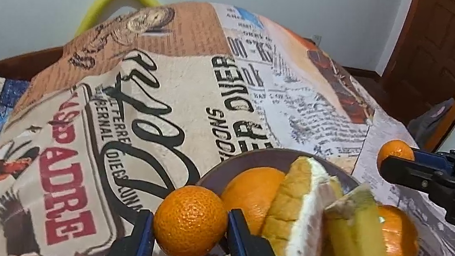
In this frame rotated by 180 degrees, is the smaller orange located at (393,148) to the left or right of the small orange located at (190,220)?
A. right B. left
B. left

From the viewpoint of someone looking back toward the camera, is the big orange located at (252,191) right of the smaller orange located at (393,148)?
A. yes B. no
A. yes

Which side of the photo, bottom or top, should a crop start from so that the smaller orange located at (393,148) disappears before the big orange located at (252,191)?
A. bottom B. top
B. top

